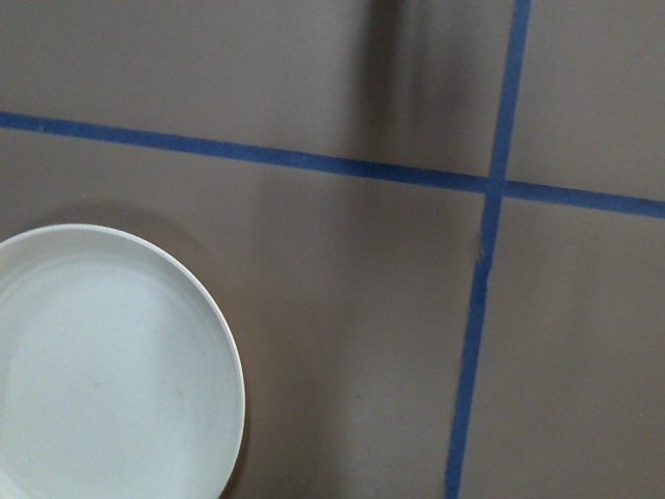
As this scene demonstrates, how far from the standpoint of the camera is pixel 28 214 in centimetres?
31.1

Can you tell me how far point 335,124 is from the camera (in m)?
0.295

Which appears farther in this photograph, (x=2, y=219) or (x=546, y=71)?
(x=2, y=219)

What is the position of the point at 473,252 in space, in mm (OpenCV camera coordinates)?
(84, 3, 290)

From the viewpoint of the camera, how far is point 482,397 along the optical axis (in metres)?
0.292

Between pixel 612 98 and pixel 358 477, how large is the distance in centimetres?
27.5

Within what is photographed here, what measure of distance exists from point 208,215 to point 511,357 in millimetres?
206

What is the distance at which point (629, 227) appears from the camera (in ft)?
0.930

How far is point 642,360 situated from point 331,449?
19.4 cm

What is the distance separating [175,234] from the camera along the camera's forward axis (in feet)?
0.999

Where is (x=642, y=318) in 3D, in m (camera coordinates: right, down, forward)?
(0.183, 0.042, 0.284)

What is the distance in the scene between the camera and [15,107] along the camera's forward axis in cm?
30.9

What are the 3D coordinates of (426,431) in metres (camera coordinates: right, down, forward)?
(0.057, 0.113, 0.294)

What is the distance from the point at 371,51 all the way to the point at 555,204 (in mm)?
144

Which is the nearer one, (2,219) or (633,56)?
(633,56)

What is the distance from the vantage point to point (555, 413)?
11.36 inches

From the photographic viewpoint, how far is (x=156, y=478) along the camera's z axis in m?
0.301

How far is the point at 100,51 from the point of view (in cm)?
30.4

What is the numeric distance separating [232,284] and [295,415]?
9.1cm

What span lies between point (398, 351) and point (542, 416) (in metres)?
0.094
